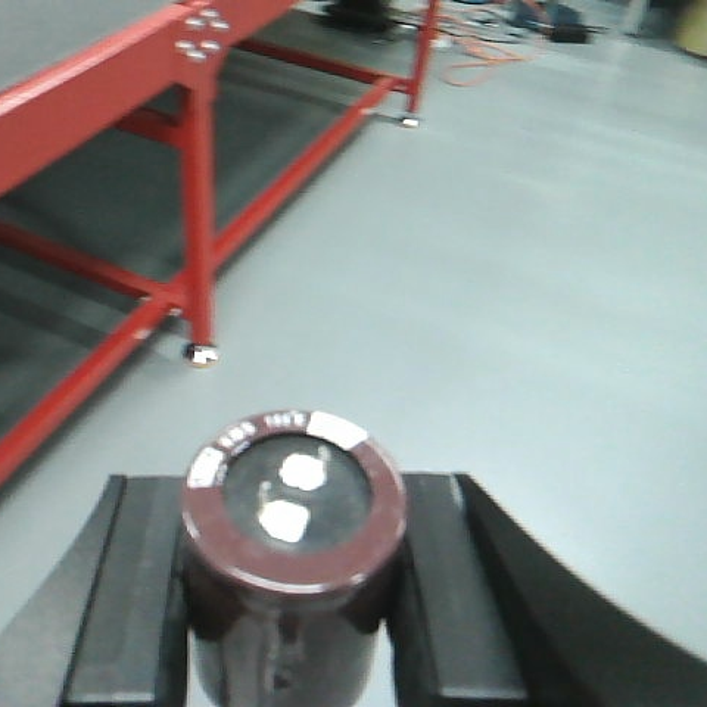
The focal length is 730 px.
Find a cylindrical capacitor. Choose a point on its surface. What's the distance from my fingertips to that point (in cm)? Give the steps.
Where the fingertips would meet: at (287, 510), depth ≈ 12.0 cm
Cylindrical capacitor: at (292, 497), depth ≈ 10.8 cm
Ahead = object depth - fingertip depth = 10.8 - 12.0 = -1.2 cm
Right of the fingertips ≈ 0.1 cm
Down from the fingertips ≈ -0.5 cm
Total distance = √(ahead² + right² + down²) = √((-1.2)² + 0.1² + (-0.5)²) = 1.3 cm
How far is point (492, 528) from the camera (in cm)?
10.0
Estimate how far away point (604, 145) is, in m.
2.47
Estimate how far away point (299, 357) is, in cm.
164.6
